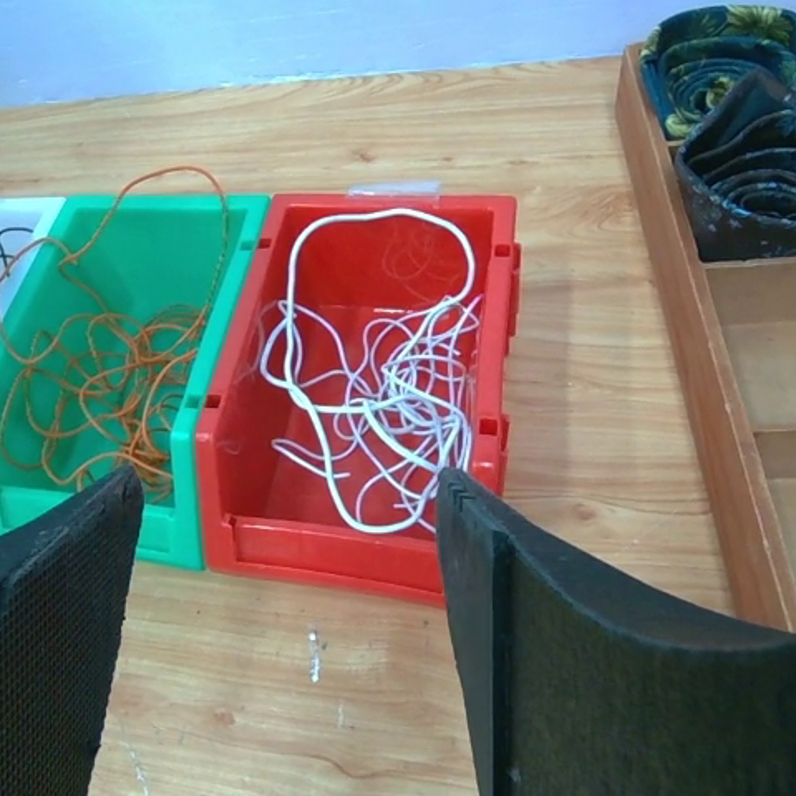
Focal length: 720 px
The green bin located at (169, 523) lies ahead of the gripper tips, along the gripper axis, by 7.7 centimetres.
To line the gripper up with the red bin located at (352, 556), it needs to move 1.9 centimetres to the right.
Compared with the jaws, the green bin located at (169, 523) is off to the left.
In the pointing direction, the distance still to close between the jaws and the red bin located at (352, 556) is 5.7 centimetres.
